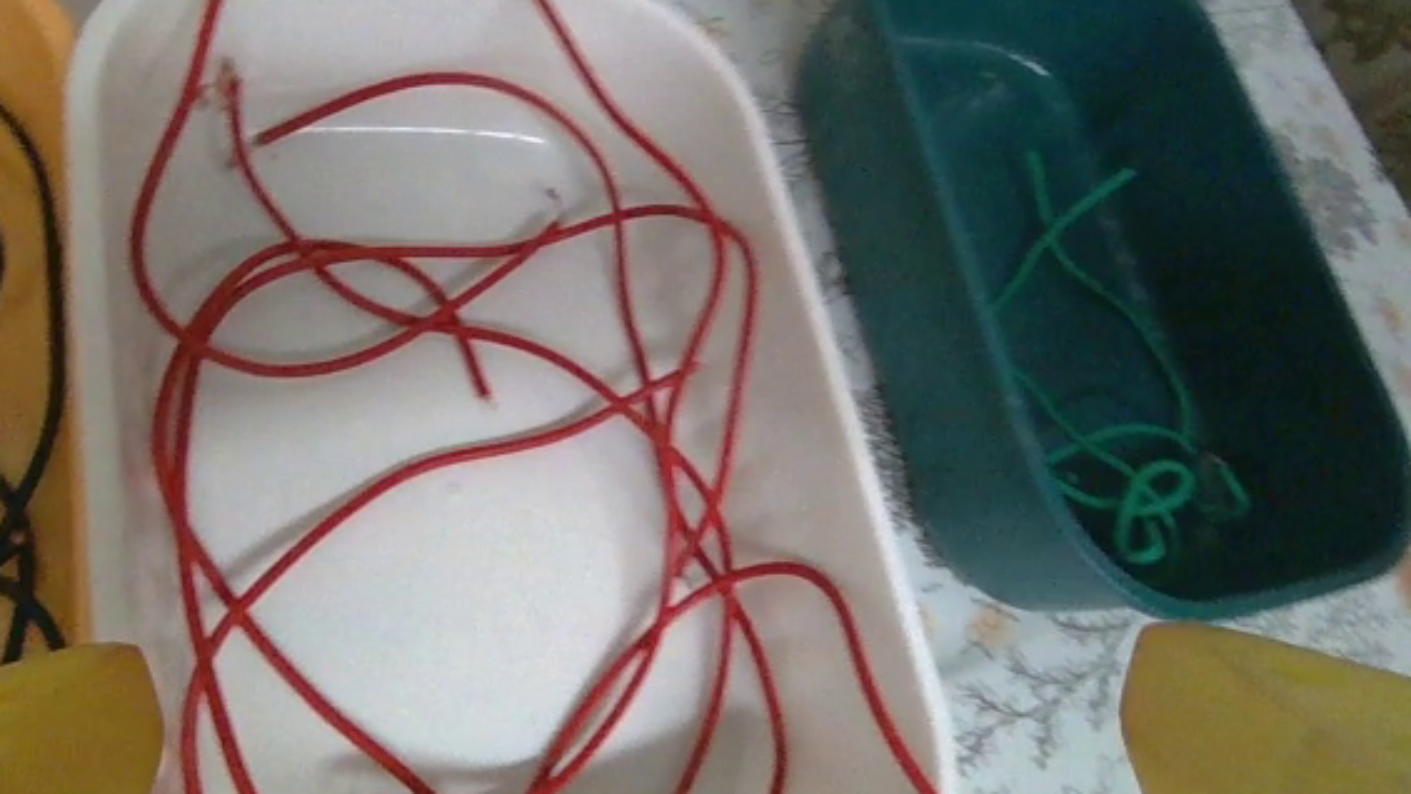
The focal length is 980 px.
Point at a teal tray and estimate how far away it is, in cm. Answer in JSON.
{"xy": [1002, 33], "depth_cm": 39.3}
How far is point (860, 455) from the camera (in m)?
0.229
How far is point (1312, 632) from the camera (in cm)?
35.3
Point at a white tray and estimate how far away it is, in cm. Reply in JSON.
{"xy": [458, 615], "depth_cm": 24.2}
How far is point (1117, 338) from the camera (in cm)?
36.5
